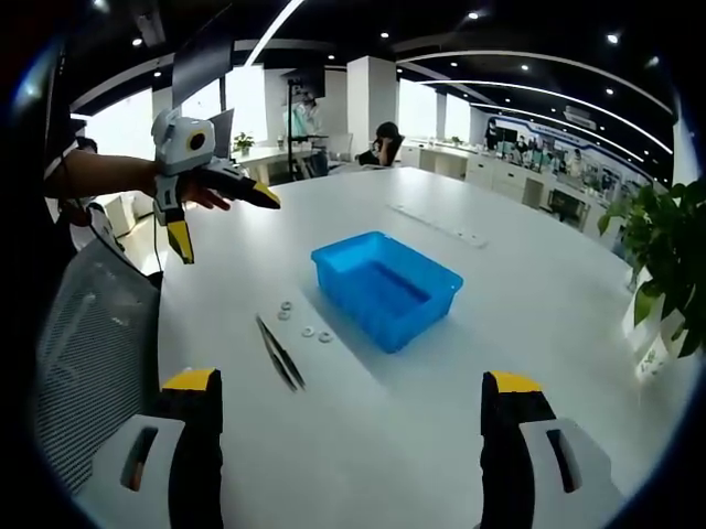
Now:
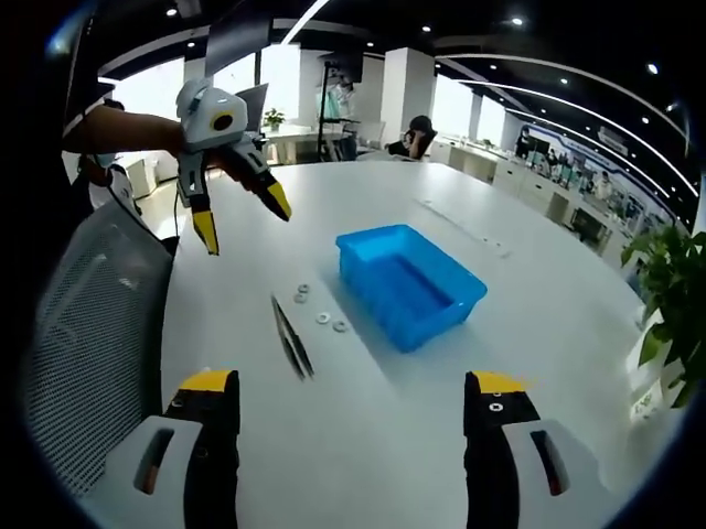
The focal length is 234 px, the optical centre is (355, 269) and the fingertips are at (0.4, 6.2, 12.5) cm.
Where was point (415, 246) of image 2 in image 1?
[389, 250]
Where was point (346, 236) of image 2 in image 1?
[321, 250]
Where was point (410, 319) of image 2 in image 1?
[392, 320]
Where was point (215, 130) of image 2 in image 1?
[191, 150]
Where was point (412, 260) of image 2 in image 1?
[387, 264]
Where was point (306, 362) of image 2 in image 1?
[296, 374]
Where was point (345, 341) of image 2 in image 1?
[332, 350]
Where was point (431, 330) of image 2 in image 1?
[414, 327]
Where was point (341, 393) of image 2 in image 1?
[333, 400]
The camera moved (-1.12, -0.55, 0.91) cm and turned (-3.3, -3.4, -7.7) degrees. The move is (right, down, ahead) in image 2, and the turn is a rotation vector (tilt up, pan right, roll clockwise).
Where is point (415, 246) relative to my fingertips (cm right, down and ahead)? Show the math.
Same point in image 1: (389, 250)
Lens distortion: small
Corrected for the turn = (389, 250) rotated by (3.3, 3.4, 7.7) degrees = (407, 242)
Disparity in x = 407 - 415 = -8 px, too small to triangulate
Depth: about 33.7 cm
Right of the camera: about 8.9 cm
Down from the camera: about -3.5 cm
Offset = (right, down, depth) - fingertips = (8.9, -3.5, 33.7) - (0.4, 6.2, 12.5) = (8.5, -9.7, 21.2) cm
Between the fingers? no
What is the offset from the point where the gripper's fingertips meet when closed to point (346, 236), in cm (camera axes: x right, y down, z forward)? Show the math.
Same point in image 1: (321, 250)
Lens distortion: small
Corrected for the turn = (321, 250) rotated by (3.3, 3.4, 7.7) degrees = (339, 233)
Disparity in x = 339 - 346 = -7 px, too small to triangulate
Depth: about 30.4 cm
Right of the camera = (x - centre x) * depth / focal length = (346 - 355) * 30.4 / 234 = -1.2 cm
Down from the camera = (y - centre y) * depth / focal length = (236 - 269) * 30.4 / 234 = -4.3 cm
Offset = (right, down, depth) - fingertips = (-1.2, -4.3, 30.4) - (0.4, 6.2, 12.5) = (-1.6, -10.5, 17.9) cm
Between the fingers? no
